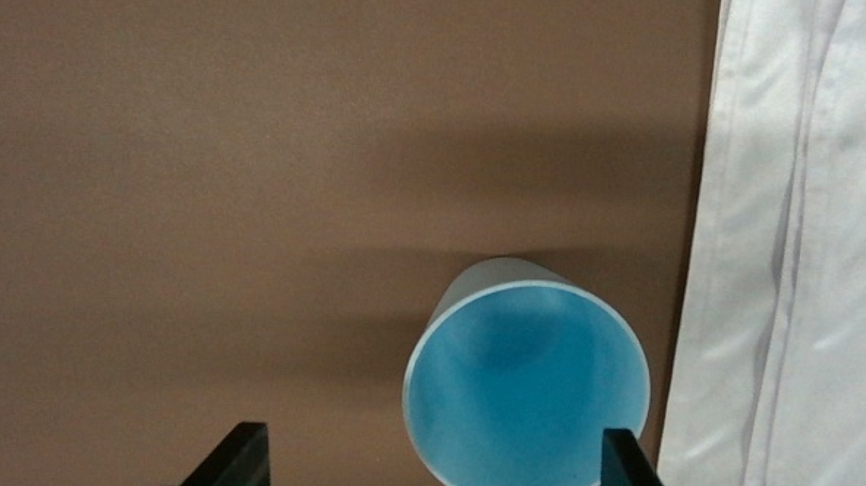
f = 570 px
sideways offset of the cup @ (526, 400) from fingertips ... Right: 0.033m.
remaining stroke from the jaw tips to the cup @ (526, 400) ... 0.075m.
